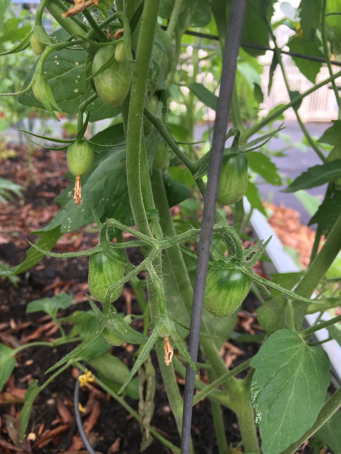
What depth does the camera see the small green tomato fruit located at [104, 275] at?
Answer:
23 cm.
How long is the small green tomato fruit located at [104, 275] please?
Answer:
2 cm.
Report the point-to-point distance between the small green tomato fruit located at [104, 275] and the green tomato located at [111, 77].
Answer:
8 cm.
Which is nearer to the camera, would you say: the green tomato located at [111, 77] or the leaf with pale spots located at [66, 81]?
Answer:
The green tomato.
